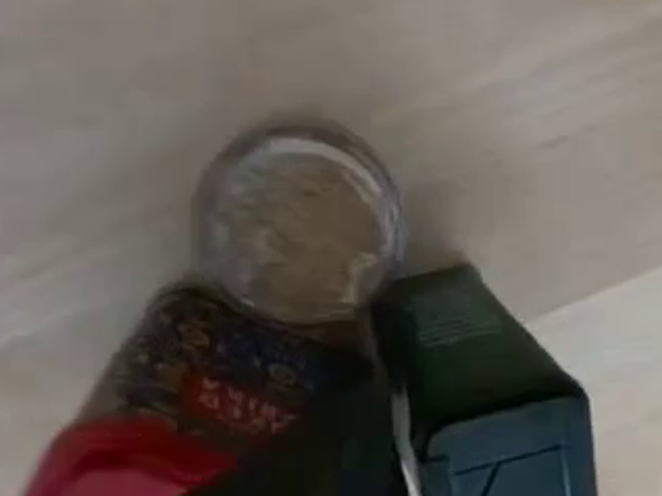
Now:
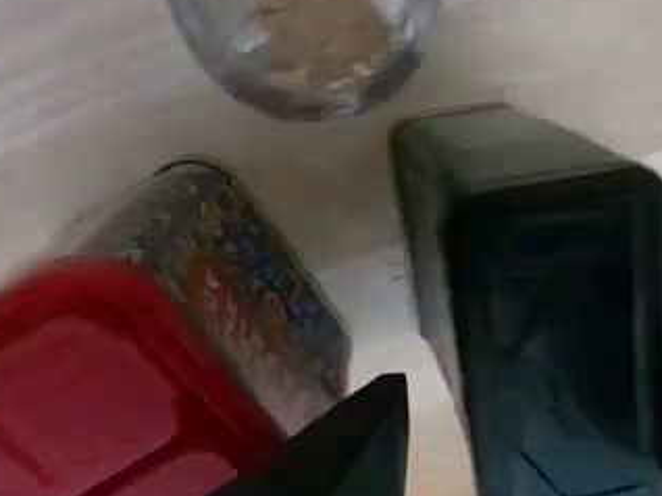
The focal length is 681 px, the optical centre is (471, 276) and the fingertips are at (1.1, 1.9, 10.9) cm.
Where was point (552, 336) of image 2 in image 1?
out of view
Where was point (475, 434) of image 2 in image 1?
out of view
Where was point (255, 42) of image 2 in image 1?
[253, 275]
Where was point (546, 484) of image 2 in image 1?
out of view
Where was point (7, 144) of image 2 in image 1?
[40, 322]
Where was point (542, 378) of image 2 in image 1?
out of view
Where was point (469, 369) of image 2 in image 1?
out of view
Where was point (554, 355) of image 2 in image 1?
out of view
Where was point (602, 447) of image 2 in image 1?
out of view
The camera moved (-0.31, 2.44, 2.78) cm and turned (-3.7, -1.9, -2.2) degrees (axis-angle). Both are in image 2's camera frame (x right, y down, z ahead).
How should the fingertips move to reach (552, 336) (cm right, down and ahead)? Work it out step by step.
Same point in image 1: out of view, so can't triangulate
Depth ≈ 8.9 cm
Right of the camera = (x - centre x) × depth / focal length = (552 - 471) × 8.9 / 681 = 1.1 cm
Down from the camera = (y - centre y) × depth / focal length = (336 - 276) × 8.9 / 681 = 0.8 cm
Offset = (right, down, depth) - fingertips = (1.1, 0.8, 8.9) - (1.1, 1.9, 10.9) = (0.0, -1.1, -2.0) cm
Between the fingers? maybe
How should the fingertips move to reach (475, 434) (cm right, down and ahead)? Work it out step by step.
Same point in image 1: out of view, so can't triangulate
Depth ≈ 9.4 cm
Right of the camera = (x - centre x) × depth / focal length = (475 - 471) × 9.4 / 681 = 0.1 cm
Down from the camera = (y - centre y) × depth / focal length = (434 - 276) × 9.4 / 681 = 2.2 cm
Offset = (right, down, depth) - fingertips = (0.1, 2.2, 9.4) - (1.1, 1.9, 10.9) = (-1.0, 0.3, -1.5) cm
Between the fingers? yes
